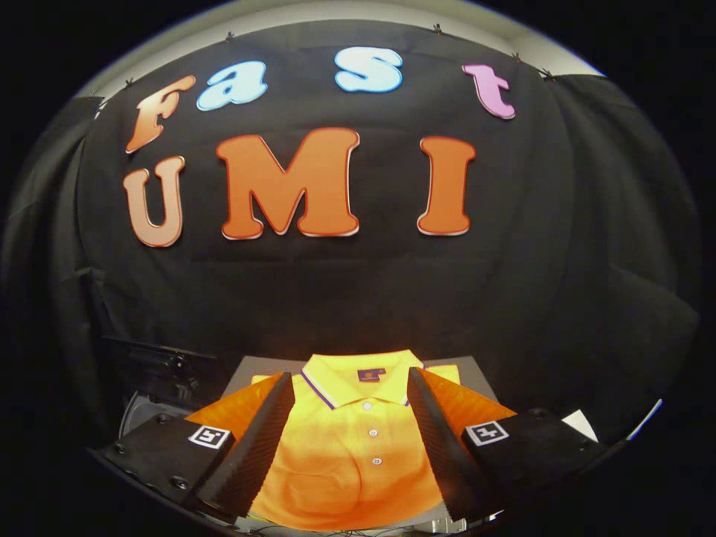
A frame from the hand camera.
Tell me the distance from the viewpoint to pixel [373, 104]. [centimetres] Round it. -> 50
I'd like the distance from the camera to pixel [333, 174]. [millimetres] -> 578
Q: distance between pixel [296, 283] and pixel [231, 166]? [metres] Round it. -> 0.44
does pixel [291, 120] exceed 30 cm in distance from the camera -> yes
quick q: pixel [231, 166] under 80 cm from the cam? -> yes
